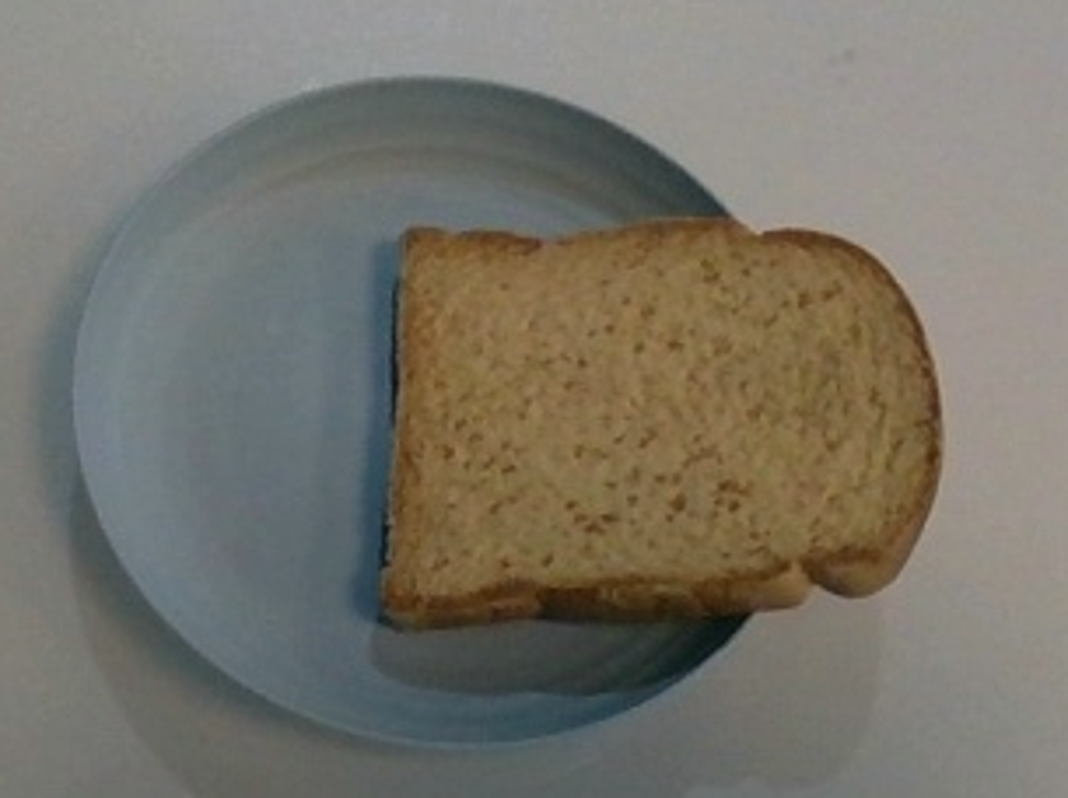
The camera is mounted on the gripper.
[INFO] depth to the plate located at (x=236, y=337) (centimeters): 39.1
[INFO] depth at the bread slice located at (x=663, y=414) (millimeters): 361
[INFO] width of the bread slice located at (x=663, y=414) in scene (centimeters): 14.0
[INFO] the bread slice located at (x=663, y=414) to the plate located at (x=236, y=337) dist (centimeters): 12.1
